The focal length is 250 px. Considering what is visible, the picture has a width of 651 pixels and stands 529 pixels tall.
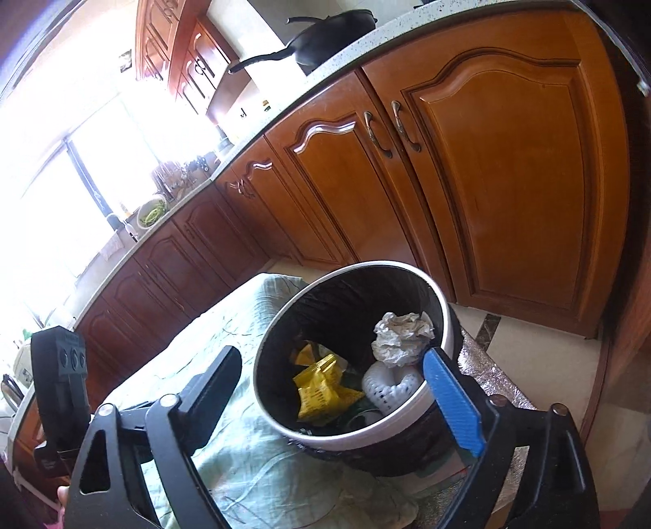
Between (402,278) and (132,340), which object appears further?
(132,340)

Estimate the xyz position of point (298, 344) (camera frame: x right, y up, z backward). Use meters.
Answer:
(-0.038, -0.076, -0.288)

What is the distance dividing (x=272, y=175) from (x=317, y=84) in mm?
505

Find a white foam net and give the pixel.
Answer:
[387,386]

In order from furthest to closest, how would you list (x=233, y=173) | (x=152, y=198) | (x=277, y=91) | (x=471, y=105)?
(x=152, y=198) > (x=233, y=173) > (x=277, y=91) > (x=471, y=105)

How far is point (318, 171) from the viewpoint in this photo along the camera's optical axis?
0.686m

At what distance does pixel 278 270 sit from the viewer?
5.157 feet

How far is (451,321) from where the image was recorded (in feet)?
0.570

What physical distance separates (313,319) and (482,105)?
41.8cm

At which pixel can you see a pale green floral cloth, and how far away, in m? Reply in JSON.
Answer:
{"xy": [252, 467], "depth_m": 0.179}

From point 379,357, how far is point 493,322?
55.4 cm

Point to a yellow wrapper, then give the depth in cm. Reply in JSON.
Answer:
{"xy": [320, 390], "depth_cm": 21.6}

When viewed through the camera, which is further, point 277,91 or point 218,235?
point 218,235

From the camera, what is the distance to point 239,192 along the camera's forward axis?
4.085 ft

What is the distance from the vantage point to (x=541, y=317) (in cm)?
47.0

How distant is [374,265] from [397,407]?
15.2 centimetres

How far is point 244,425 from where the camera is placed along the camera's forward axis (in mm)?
224

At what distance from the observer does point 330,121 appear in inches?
19.86

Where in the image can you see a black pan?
[325, 36]

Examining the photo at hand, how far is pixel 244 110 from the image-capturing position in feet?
5.029

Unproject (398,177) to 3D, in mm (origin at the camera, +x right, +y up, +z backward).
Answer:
(152, 226, -512)

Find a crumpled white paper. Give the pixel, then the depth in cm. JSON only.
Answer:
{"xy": [401, 332], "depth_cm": 24.8}
